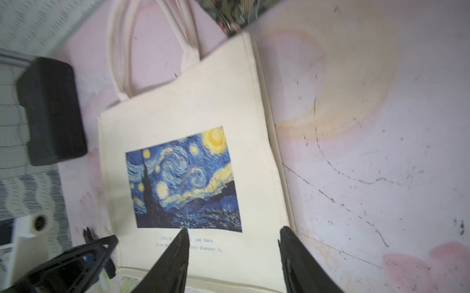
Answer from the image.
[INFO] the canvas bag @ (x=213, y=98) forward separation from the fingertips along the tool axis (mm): 177
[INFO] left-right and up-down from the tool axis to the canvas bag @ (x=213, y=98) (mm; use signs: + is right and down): (-30, -36)
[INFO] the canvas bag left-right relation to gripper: left
